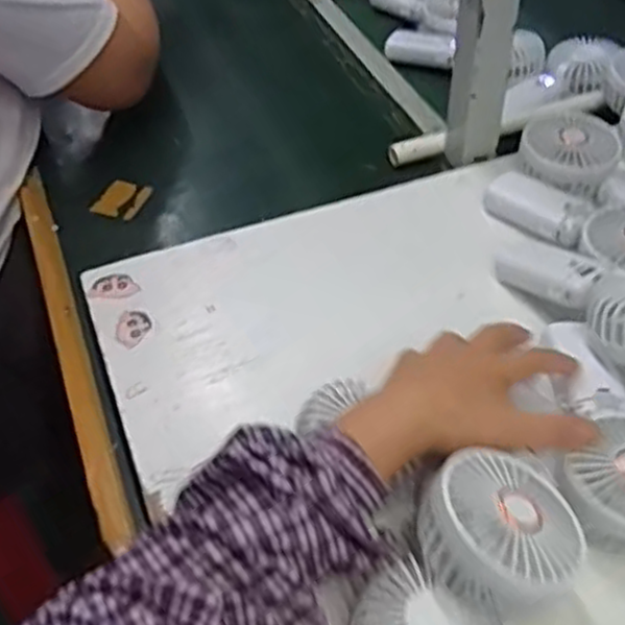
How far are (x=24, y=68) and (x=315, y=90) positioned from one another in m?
0.320

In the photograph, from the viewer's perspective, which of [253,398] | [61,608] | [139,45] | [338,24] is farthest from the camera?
[338,24]

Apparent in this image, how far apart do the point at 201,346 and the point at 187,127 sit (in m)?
0.360

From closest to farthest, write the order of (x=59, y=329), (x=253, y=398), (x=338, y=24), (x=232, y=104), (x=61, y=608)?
(x=61, y=608), (x=253, y=398), (x=59, y=329), (x=232, y=104), (x=338, y=24)

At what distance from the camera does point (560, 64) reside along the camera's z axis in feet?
2.976

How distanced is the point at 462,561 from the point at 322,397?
0.166m

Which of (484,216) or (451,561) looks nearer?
(451,561)

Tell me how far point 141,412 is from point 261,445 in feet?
0.586

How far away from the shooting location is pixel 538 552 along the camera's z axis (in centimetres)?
39.2

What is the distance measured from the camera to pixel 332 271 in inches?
26.54

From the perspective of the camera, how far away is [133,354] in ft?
1.999

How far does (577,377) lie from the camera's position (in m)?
0.537

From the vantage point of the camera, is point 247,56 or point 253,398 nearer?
point 253,398

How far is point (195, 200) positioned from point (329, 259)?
0.188m

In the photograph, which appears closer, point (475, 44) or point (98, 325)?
point (98, 325)

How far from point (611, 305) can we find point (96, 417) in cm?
37.9

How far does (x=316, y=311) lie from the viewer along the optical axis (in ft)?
2.097

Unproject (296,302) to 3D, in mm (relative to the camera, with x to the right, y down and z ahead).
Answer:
(-13, -8, 648)

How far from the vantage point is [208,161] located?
2.777 feet

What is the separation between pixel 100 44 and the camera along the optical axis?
78.8 centimetres

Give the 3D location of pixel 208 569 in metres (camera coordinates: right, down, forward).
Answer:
(-0.051, 0.126, 0.383)

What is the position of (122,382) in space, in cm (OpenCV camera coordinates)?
(-14.1, 5.2, 58.9)

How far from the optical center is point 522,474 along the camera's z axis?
1.436 feet
